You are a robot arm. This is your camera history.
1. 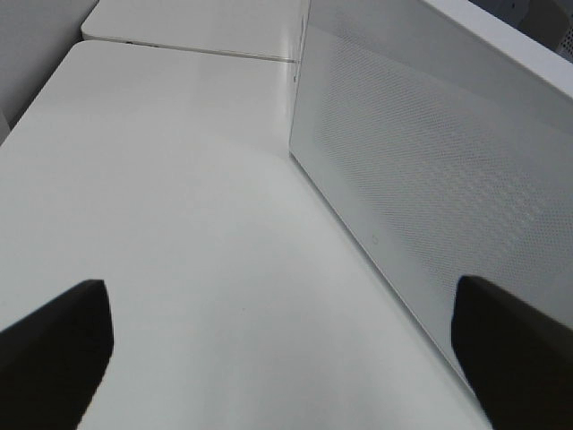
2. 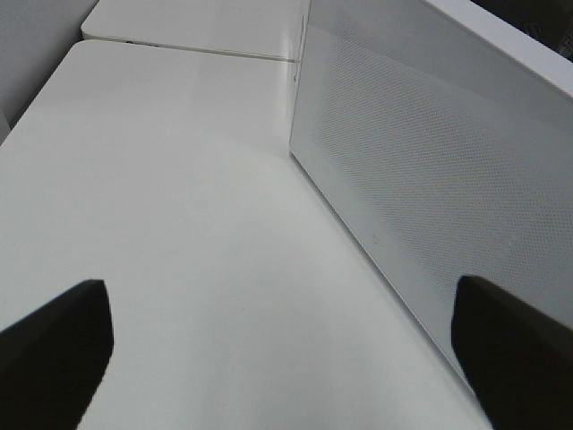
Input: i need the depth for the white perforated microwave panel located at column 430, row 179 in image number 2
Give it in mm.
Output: 324 mm
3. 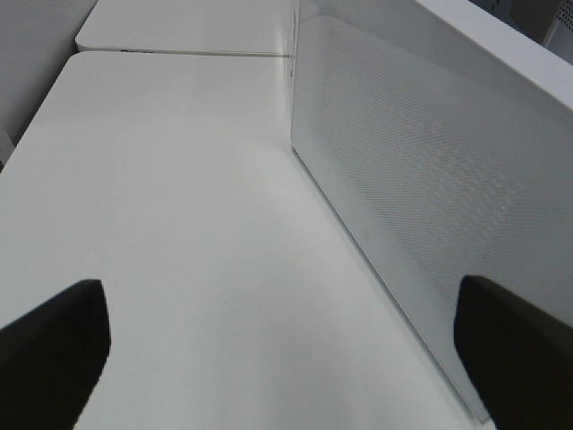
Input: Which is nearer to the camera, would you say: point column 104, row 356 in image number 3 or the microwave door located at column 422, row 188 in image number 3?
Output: point column 104, row 356 in image number 3
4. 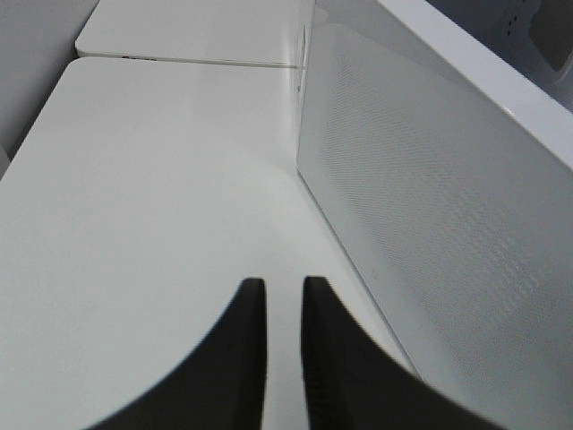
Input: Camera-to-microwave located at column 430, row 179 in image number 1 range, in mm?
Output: 324 mm
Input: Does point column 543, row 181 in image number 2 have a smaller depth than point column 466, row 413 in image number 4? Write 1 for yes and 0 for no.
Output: 0
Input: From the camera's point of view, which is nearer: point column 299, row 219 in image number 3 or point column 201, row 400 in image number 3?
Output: point column 201, row 400 in image number 3
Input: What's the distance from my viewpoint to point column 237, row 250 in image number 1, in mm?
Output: 427 mm
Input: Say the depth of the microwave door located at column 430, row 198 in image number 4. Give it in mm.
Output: 284 mm
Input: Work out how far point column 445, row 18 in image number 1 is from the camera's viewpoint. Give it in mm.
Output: 272 mm
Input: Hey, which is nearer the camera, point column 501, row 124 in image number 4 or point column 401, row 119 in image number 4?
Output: point column 501, row 124 in image number 4
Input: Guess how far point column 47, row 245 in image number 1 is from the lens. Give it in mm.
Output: 414 mm
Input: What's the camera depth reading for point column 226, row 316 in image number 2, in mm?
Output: 378 mm
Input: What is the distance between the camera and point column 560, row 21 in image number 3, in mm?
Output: 439 mm
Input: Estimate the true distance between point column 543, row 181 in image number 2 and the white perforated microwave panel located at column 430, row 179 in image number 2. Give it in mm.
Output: 87 mm
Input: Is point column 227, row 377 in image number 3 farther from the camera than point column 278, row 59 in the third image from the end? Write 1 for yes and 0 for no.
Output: 0
